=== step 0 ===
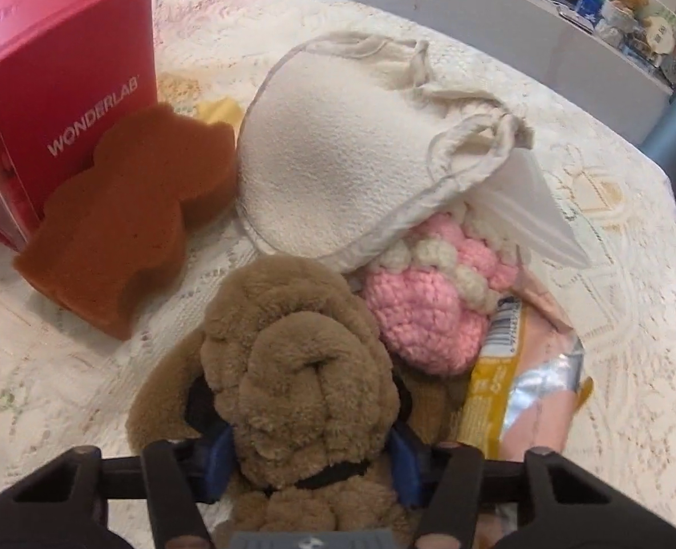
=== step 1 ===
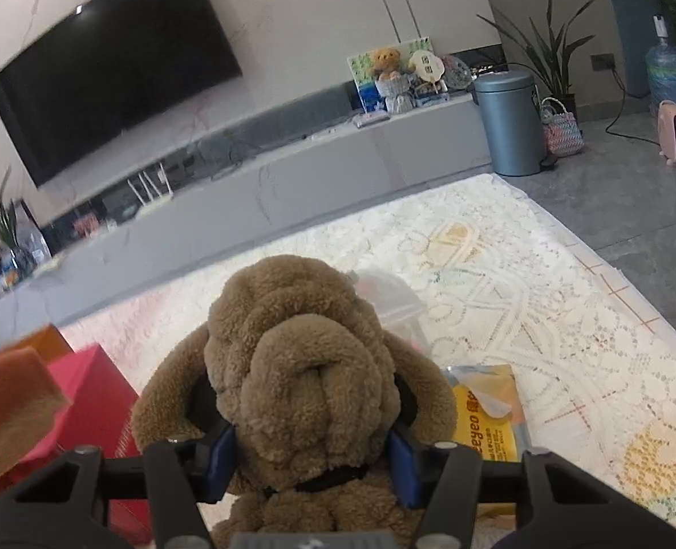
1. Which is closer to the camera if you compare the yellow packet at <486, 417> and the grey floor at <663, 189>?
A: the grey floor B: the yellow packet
B: the yellow packet
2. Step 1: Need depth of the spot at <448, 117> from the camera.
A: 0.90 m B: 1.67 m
B: 1.67 m
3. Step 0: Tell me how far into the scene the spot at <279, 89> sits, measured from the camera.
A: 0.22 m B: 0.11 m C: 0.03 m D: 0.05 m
A: 0.22 m
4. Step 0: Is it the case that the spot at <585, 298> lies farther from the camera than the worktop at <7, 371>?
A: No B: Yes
B: Yes
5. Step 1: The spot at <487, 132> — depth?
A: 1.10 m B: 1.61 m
B: 1.61 m
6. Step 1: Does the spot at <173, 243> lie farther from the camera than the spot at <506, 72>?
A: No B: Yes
B: Yes
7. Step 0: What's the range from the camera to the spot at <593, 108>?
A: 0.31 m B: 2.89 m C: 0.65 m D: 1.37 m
D: 1.37 m
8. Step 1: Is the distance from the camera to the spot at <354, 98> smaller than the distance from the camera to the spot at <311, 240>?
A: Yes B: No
B: No
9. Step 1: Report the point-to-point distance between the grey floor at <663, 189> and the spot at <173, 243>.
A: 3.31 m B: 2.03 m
B: 2.03 m
